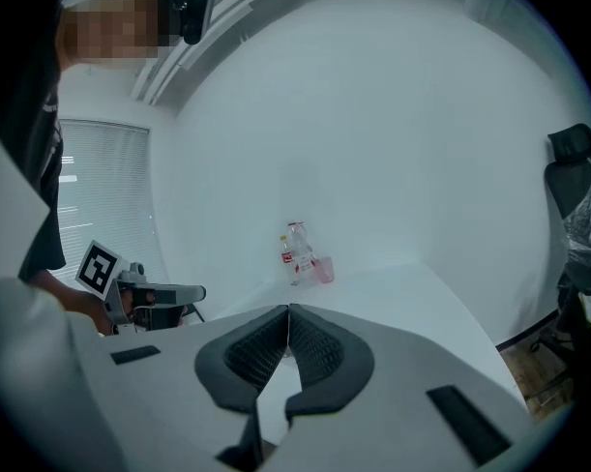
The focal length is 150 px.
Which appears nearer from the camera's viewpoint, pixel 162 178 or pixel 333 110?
pixel 333 110

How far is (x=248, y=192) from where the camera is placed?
751 mm

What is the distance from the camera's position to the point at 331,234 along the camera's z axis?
62.0 cm

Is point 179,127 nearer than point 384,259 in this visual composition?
No

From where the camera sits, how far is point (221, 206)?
846mm

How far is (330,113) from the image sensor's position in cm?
52.2

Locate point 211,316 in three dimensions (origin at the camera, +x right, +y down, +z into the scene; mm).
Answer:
(-682, 665, 1011)

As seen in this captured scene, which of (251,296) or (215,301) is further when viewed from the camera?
(215,301)

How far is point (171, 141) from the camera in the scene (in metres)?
1.039

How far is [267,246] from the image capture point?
2.461 ft

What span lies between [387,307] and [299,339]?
0.359 m

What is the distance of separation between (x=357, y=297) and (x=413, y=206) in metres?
0.401

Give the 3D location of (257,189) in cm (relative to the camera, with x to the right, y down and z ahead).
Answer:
(-19.5, -24.4, 72.5)

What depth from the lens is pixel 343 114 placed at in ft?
1.646

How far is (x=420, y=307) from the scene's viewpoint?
271 millimetres

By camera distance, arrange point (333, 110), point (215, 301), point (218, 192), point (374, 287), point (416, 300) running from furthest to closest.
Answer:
1. point (215, 301)
2. point (218, 192)
3. point (333, 110)
4. point (374, 287)
5. point (416, 300)

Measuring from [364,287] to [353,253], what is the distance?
0.541ft

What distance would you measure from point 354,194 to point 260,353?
596mm

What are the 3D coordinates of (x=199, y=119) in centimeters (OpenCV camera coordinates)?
(-77.2, -94.6, 86.2)

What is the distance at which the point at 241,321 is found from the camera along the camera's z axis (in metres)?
0.074

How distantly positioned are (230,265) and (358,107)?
107.1 centimetres

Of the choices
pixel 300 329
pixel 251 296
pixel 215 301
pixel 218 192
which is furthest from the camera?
pixel 215 301

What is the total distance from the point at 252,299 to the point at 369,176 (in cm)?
73.1
